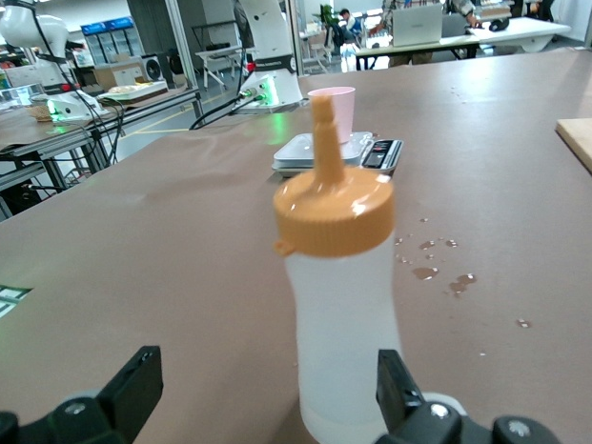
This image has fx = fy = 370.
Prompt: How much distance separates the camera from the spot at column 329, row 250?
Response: 15 centimeters.

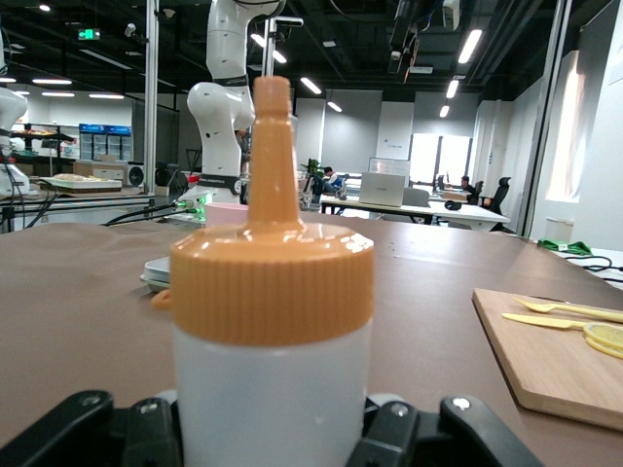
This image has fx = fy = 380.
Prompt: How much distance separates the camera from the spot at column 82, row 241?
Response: 75 centimeters.

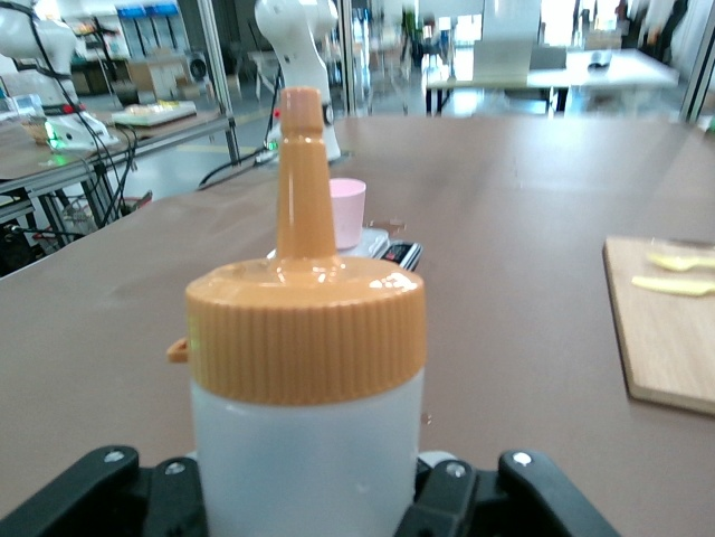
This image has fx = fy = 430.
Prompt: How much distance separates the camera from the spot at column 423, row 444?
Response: 37 centimeters.

